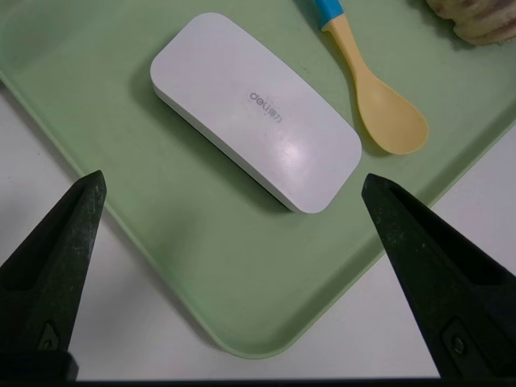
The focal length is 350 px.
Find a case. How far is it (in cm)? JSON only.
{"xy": [255, 107], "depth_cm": 19.0}
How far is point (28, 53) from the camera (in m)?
0.206
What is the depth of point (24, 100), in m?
0.201
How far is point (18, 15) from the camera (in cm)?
20.6
